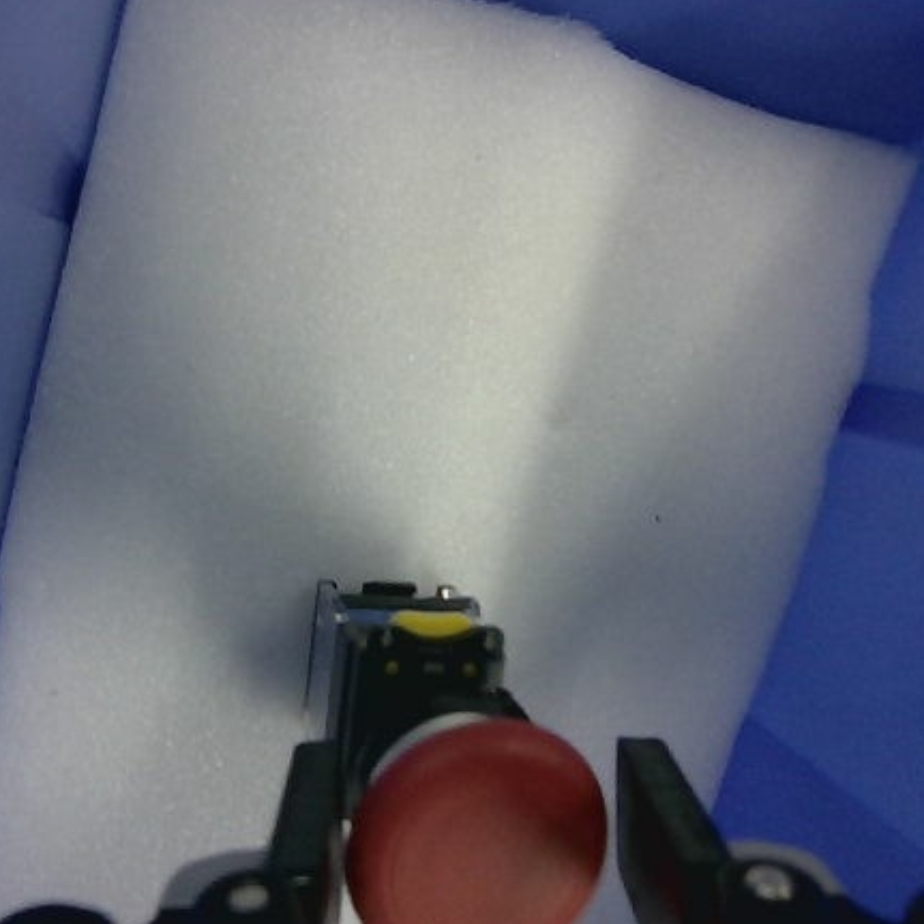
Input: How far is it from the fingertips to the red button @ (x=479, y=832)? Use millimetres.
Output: About 25 millimetres
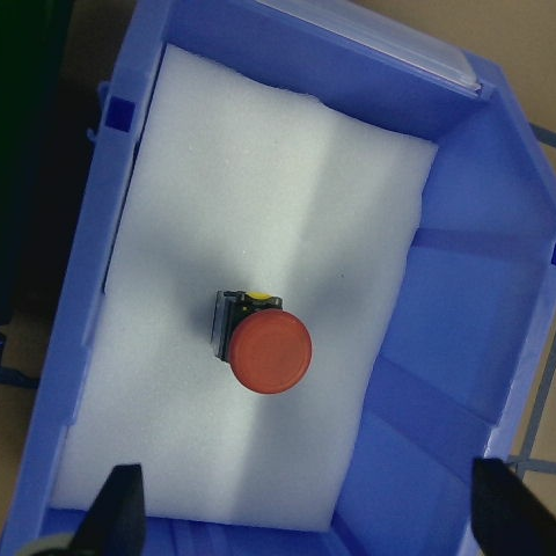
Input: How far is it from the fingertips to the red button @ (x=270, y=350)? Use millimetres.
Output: About 83 millimetres
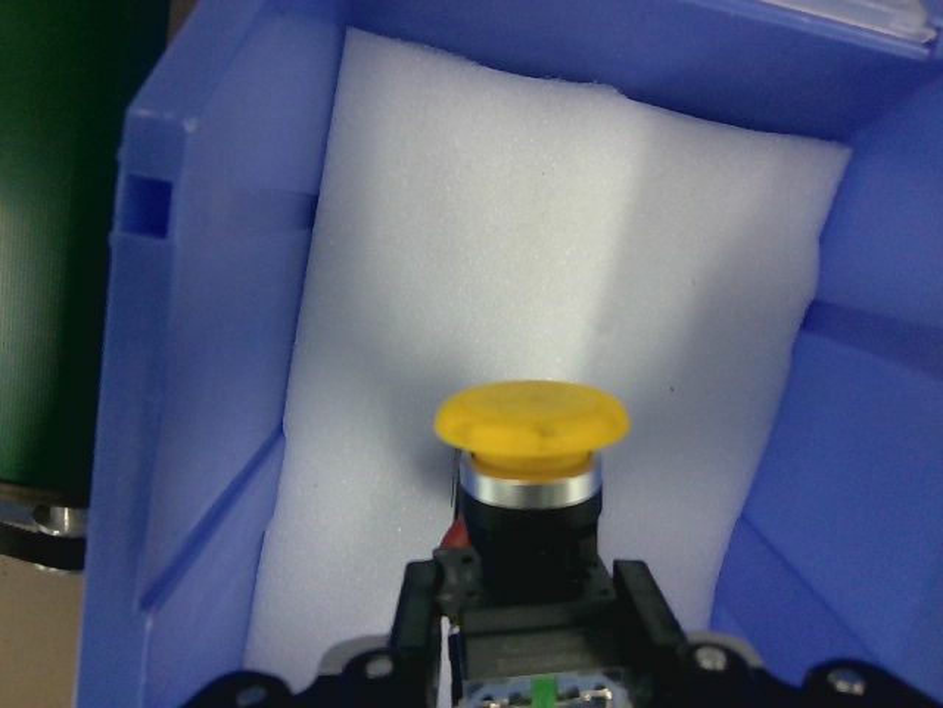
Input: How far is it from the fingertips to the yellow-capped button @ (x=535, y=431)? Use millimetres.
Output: About 41 millimetres
